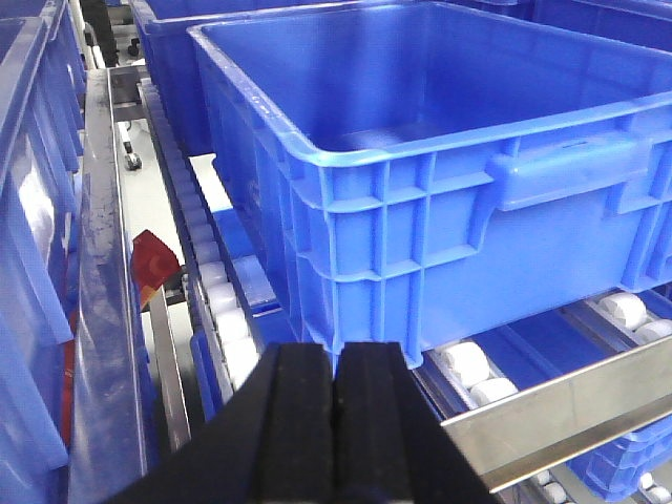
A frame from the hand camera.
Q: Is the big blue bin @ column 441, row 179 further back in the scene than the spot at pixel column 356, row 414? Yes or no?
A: Yes
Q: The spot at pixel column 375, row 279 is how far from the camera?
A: 30 centimetres, roughly.
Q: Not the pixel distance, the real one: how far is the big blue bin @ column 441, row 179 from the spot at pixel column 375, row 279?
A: My estimate is 7 centimetres.
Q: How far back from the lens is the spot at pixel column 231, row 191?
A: It's about 56 centimetres away.
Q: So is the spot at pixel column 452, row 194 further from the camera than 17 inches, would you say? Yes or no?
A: No
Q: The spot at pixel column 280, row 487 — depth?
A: That's 7 centimetres.
